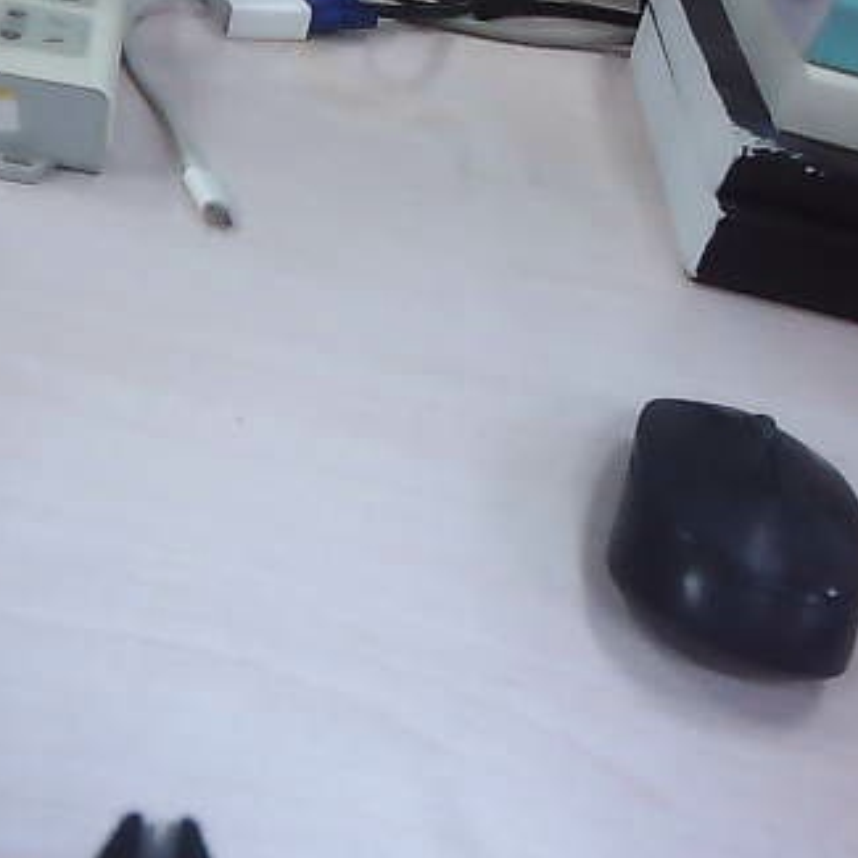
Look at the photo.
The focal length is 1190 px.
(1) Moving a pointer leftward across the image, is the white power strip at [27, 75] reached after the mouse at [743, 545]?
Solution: Yes
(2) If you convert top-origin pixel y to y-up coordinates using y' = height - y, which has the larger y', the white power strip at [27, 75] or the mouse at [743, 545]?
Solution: The white power strip
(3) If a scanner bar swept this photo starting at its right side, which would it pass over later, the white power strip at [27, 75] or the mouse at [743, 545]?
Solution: The white power strip
